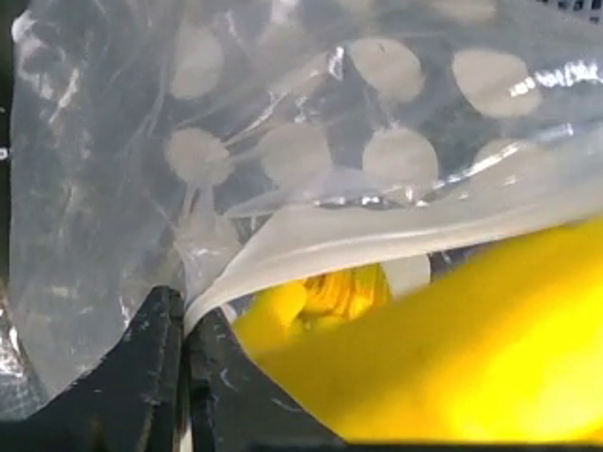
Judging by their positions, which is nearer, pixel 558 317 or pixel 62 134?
pixel 558 317

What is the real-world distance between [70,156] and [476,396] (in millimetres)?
223

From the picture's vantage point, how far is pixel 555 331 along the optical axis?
11.8cm

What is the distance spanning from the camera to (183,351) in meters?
0.116

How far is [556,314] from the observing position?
118 millimetres

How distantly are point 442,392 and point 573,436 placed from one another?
20mm

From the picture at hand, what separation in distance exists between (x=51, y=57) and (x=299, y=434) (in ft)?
0.844

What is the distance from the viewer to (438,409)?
0.122 meters

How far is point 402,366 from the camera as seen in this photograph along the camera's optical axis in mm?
128

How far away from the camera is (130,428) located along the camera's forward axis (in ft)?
0.266

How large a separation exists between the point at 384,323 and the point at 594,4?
0.364 metres

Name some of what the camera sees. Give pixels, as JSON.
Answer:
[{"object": "zip-top bag", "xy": [310, 111]}]

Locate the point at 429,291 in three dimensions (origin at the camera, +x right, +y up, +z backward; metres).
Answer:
(0.022, -0.012, -0.135)

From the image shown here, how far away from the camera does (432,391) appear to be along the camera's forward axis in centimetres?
12.3

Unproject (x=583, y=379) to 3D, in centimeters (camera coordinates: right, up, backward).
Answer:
(4.2, -2.3, -11.7)

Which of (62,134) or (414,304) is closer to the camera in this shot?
(414,304)

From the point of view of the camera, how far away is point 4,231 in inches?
12.06
